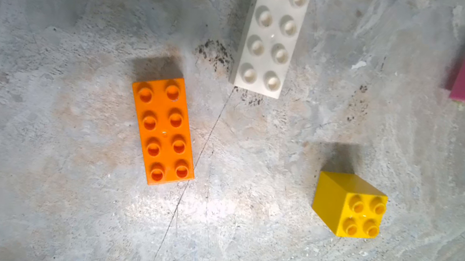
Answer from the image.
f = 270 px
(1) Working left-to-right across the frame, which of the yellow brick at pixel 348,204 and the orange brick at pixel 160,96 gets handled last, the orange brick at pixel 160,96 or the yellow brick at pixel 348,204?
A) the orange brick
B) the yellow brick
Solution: B) the yellow brick
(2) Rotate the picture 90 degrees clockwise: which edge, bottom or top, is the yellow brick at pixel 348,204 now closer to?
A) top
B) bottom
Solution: B) bottom
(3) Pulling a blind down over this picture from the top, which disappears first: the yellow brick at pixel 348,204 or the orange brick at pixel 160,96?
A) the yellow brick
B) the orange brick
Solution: B) the orange brick
